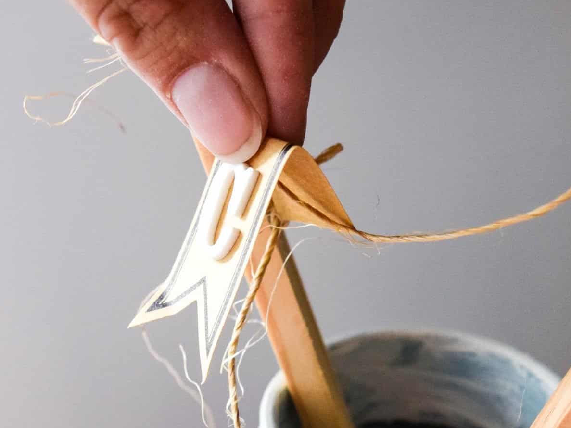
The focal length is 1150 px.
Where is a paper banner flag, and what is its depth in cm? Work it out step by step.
Pixel: (239, 234)
Opposite edges: (141, 325), (306, 153)
Size in the image = √((306 - 141)² + (325 - 153)²) = 238 px
Physical size ≈ 4.9 cm
Depth = focal length · physical size / size in the image = 1150 · 4.9 / 238 = 23.7 cm
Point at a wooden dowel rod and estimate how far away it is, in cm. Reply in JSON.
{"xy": [286, 292], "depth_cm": 26.1}
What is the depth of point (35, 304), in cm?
38.7
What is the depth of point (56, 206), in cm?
36.7
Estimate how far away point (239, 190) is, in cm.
23.5
